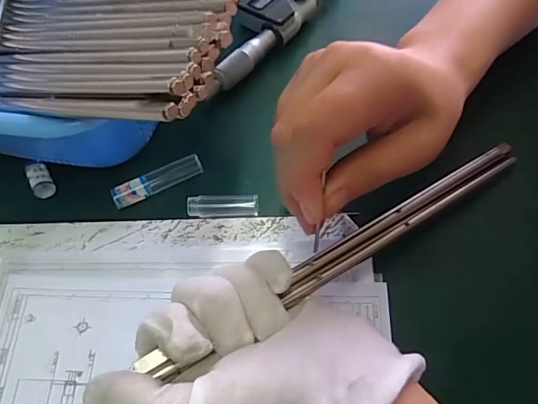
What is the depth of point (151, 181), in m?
0.284
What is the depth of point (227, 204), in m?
0.275
